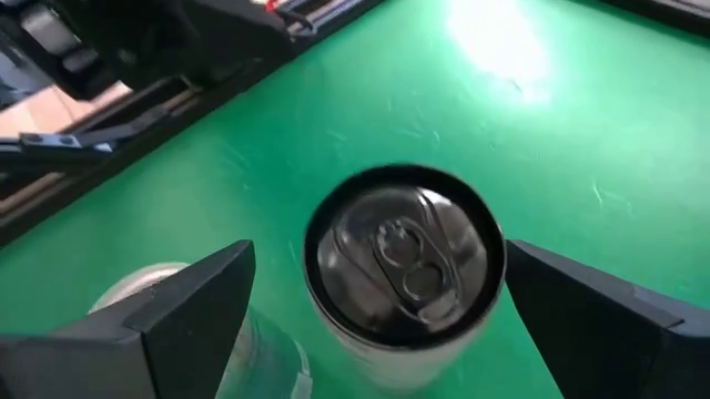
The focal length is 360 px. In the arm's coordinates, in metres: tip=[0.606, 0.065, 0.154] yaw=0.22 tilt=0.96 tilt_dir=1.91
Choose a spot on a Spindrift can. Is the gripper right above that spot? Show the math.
Spindrift can: at (405, 248)
Where the gripper would land: (388, 260)
Gap right in the image ≈ 0.005 m
Gap up in the image ≈ -0.003 m
Image right, in the arm's axes = (cos(yaw), sin(yaw)) = (cos(0.22), sin(0.22)) = (0.976, 0.218)
Image up, in the arm's axes = (-sin(yaw), cos(yaw)) = (-0.218, 0.976)
Move = gap right × image right + gap up × image up = 0.005 × (0.976, 0.218) + (-0.003) × (-0.218, 0.976) = (0.006, -0.002) m
Target = tip + move = (0.606, 0.065) + (0.006, -0.002) = (0.612, 0.063) m
Distance to move = √(0.006² + (-0.002)²) = 0.006 m
Lined up (within 0.02 m)? 0.006 < 0.02, so yes
